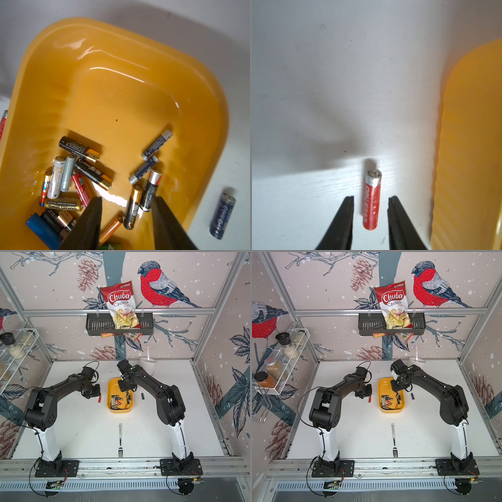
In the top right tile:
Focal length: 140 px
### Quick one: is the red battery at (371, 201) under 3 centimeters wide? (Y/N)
Y

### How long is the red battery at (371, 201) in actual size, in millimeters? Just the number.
49

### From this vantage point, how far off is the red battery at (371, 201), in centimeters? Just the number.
11.3

